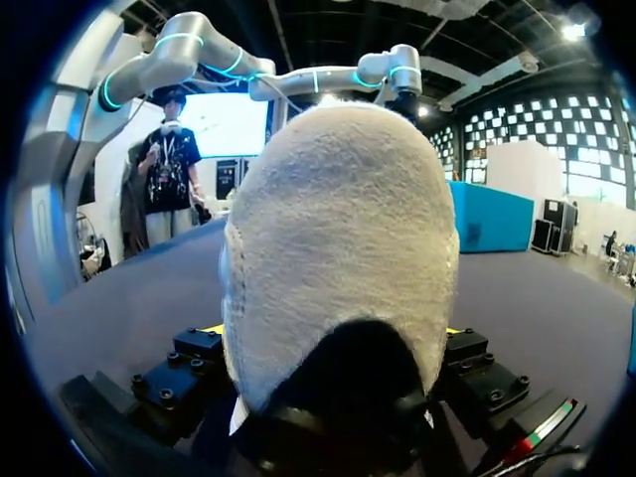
* **farther from viewpoint pixel (184,237) vs pixel (493,131):** Pixel (493,131)
* **sensor-to-pixel (205,170) distance:** 155.8 in
* **distance camera to pixel (211,355):** 2.5 in
* **camera proximity pixel (268,84) vs pixel (253,347):** Pixel (253,347)
